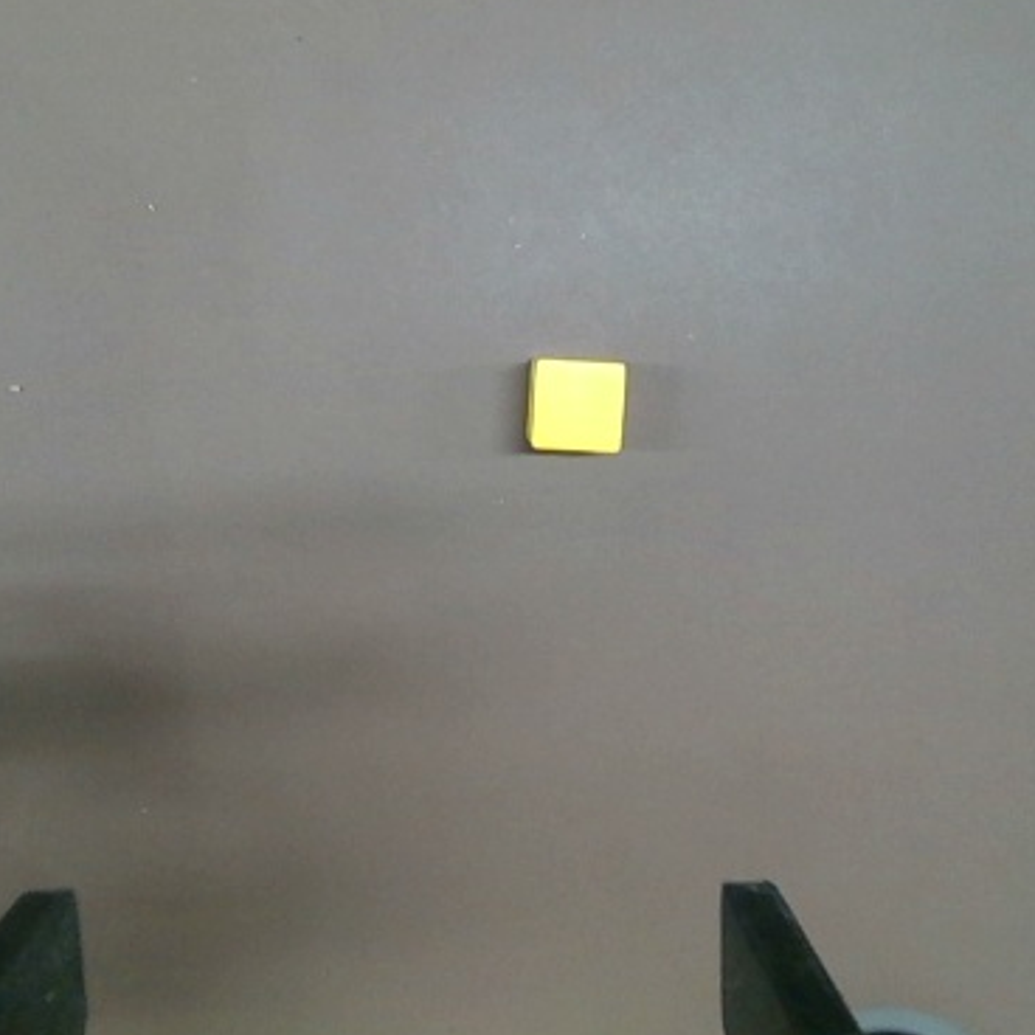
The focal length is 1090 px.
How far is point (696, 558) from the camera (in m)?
0.67
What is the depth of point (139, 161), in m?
0.64
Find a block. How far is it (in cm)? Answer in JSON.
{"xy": [575, 392], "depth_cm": 61.5}
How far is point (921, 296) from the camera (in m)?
0.64
